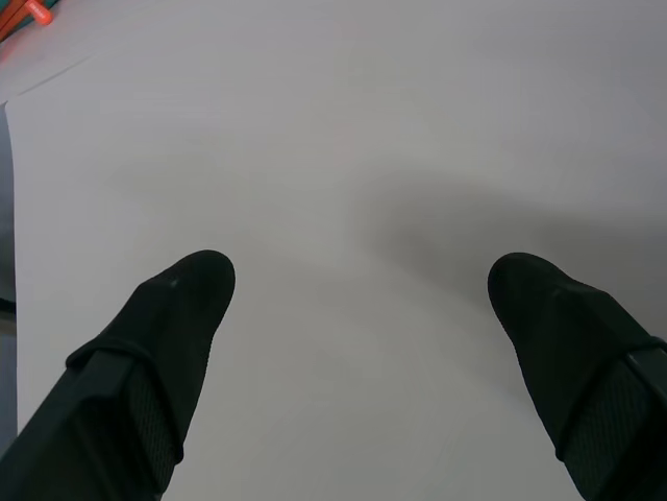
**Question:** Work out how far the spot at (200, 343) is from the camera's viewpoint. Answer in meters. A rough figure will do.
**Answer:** 0.08 m

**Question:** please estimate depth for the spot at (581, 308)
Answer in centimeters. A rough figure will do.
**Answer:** 7 cm

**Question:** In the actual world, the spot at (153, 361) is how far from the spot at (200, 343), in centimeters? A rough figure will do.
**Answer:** 2 cm

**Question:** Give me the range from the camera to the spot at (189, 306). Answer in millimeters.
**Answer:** 79 mm

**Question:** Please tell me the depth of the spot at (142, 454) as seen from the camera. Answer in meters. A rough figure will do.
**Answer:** 0.06 m

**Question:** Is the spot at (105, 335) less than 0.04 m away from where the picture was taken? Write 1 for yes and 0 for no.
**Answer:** 0

